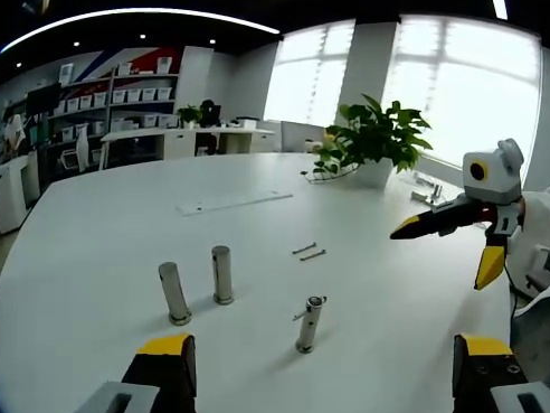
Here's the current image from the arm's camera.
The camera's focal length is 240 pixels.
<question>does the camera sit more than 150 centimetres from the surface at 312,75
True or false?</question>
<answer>true</answer>
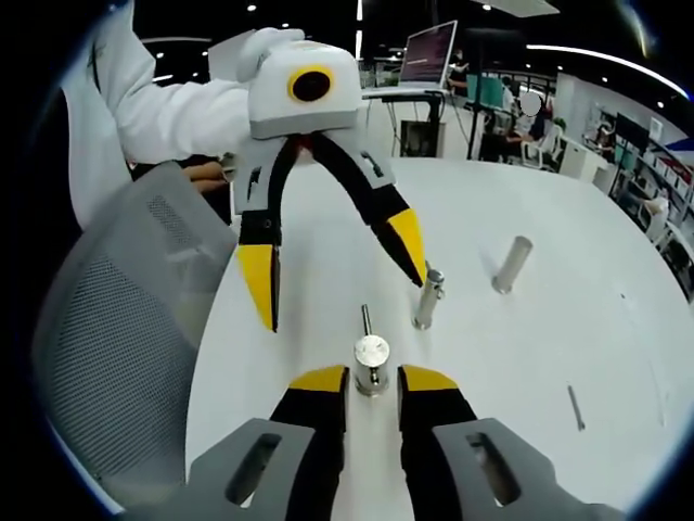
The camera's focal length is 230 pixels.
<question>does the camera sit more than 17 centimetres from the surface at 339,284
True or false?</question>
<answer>true</answer>
